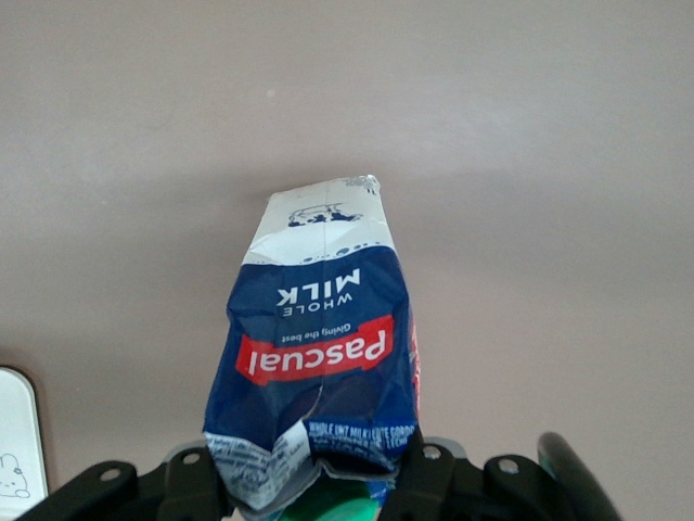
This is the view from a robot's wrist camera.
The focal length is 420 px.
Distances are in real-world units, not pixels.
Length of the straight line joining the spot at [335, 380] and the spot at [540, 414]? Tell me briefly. ~42 centimetres
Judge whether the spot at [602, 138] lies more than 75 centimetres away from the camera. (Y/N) N
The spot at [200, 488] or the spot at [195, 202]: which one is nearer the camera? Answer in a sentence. The spot at [200, 488] is nearer the lens.
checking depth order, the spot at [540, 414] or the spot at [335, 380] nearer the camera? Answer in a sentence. Pretty sure it's the spot at [335, 380].
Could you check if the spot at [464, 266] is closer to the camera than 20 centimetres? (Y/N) N
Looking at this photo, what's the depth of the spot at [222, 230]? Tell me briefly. 42 centimetres or so.
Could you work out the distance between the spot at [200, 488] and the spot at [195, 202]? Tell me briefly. approx 36 centimetres
